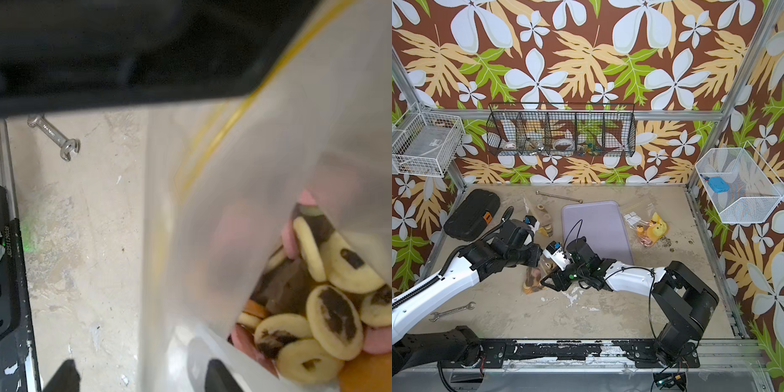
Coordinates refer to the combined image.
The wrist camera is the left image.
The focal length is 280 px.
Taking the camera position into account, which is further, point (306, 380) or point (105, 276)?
point (105, 276)

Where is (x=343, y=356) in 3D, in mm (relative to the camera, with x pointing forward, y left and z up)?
(132, -61, -64)

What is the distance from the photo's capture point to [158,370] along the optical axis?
0.188 meters

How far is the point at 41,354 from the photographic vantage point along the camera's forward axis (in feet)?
0.748

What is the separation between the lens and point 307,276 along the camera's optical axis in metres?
0.149

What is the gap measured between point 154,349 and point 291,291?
0.350ft

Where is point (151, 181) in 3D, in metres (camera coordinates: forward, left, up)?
(0.258, 0.042, 0.012)

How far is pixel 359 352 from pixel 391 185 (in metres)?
0.094

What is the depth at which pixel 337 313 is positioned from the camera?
0.138 metres

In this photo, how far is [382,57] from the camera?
22.2 cm

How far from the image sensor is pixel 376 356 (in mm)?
135

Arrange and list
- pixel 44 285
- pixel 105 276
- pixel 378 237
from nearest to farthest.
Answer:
1. pixel 378 237
2. pixel 105 276
3. pixel 44 285

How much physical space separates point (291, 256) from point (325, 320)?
0.030 m

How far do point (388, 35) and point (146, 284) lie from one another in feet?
0.767

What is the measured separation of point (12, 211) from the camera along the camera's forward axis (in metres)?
0.328

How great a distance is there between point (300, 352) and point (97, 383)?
0.151 metres

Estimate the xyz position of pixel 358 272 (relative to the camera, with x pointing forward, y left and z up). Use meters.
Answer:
(0.145, -0.071, -0.033)

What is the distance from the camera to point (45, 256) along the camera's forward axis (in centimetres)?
27.5

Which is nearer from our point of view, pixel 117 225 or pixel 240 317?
pixel 240 317

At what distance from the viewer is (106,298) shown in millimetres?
226

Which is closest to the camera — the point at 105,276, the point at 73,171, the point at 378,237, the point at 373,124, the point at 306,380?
the point at 306,380

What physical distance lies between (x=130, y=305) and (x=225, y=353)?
9.7cm

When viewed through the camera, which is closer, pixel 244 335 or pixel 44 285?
pixel 244 335
